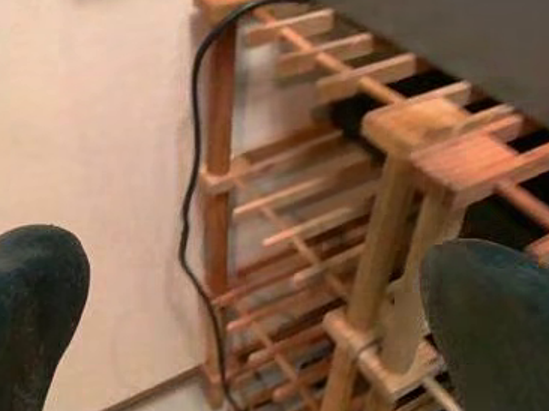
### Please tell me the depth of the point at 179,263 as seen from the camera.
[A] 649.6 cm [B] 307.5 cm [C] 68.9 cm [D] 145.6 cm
C

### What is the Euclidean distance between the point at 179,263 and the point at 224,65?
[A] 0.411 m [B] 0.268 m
B

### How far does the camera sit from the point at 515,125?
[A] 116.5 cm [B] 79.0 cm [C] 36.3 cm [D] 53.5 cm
C

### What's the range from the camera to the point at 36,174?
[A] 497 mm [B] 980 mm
A

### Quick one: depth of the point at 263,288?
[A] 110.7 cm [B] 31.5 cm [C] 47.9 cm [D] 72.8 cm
D

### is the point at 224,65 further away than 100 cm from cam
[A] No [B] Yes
A

